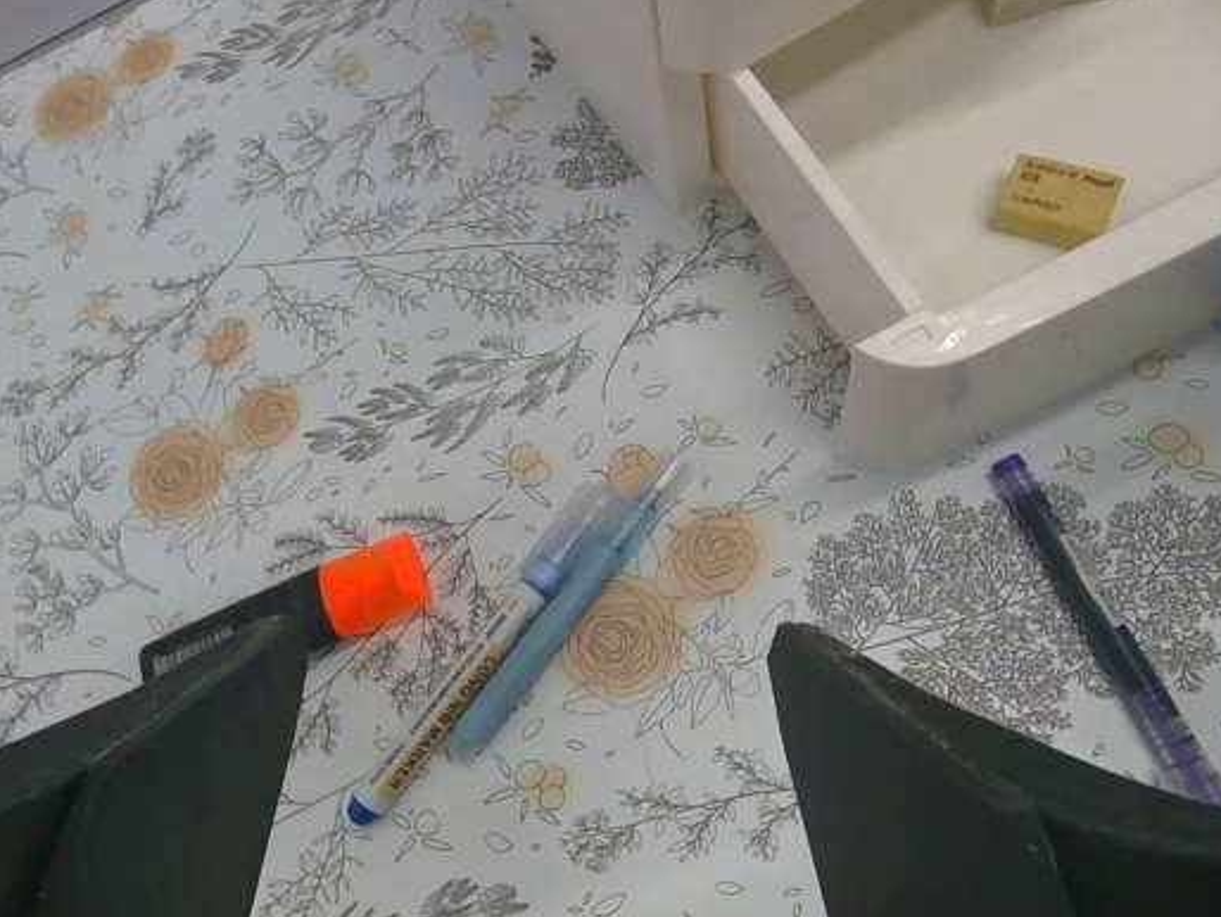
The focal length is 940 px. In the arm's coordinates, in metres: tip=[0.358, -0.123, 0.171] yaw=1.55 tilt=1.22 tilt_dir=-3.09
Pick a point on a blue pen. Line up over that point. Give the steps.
Blue pen: at (606, 554)
Going straight down, the gripper lands at: (635, 746)
Error right in the image ≈ -0.006 m
Error up in the image ≈ 0.059 m
Image right, in the arm's axes = (cos(yaw), sin(yaw)) = (cos(1.55), sin(1.55)) = (0.021, 1.000)
Image up, in the arm's axes = (-sin(yaw), cos(yaw)) = (-1.000, 0.021)
Move = error right × image right + error up × image up = -0.006 × (0.021, 1.000) + 0.059 × (-1.000, 0.021) = (-0.059, -0.005) m
Target = tip + move = (0.358, -0.123) + (-0.059, -0.005) = (0.299, -0.128) m
Length of the move = √((-0.059)² + (-0.005)²) = 0.059 m
Lined up before moving (within 0.02 m)? 0.059 ≥ 0.02, so no
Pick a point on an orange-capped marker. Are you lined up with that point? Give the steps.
Orange-capped marker: at (364, 590)
Going straight down, the gripper lands at: (635, 746)
Error right in the image ≈ -0.086 m
Error up in the image ≈ 0.049 m
Image right, in the arm's axes = (cos(yaw), sin(yaw)) = (cos(1.55), sin(1.55)) = (0.021, 1.000)
Image up, in the arm's axes = (-sin(yaw), cos(yaw)) = (-1.000, 0.021)
Move = error right × image right + error up × image up = -0.086 × (0.021, 1.000) + 0.049 × (-1.000, 0.021) = (-0.051, -0.085) m
Target = tip + move = (0.358, -0.123) + (-0.051, -0.085) = (0.307, -0.208) m
Length of the move = √((-0.051)² + (-0.085)²) = 0.099 m
Lined up (within 0.02 m)? 0.099 ≥ 0.02, so no
